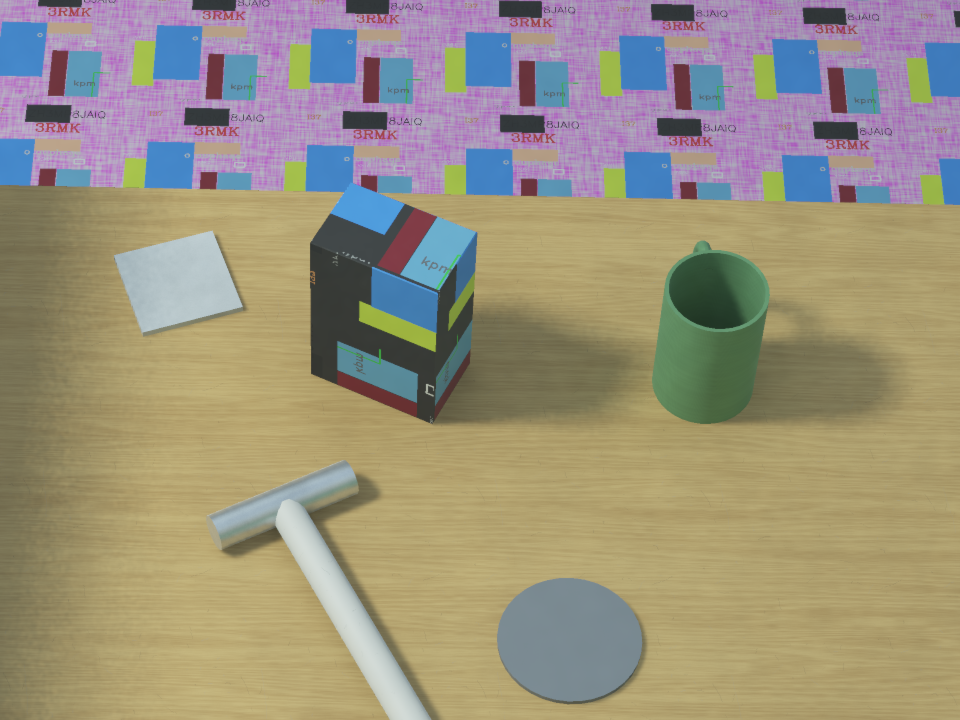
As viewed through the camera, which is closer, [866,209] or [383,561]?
[383,561]

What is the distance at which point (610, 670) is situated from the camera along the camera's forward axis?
2.20 m

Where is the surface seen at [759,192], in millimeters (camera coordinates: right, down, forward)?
(312, -187, 3485)

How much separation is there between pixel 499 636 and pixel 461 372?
0.764 ft

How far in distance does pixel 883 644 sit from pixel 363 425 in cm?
41.7

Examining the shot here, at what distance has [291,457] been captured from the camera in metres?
2.31

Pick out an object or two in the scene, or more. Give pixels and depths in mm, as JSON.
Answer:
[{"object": "hammer", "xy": [323, 572], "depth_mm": 2216}, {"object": "box", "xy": [391, 302], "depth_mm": 2237}]

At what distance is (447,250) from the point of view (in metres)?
2.23

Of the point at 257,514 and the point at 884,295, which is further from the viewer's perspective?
the point at 884,295

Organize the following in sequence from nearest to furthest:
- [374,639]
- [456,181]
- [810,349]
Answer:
[374,639], [810,349], [456,181]

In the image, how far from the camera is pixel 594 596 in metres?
2.24

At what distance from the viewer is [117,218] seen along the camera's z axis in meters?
2.44

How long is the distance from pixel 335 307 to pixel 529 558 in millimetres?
230

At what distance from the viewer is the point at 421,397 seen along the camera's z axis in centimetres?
230.9

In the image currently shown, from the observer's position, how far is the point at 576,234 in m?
2.45

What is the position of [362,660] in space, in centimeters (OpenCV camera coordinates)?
(-8.2, 21.0, 217.9)

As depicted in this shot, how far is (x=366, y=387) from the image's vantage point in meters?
2.33

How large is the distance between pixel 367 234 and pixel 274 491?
19.8 centimetres
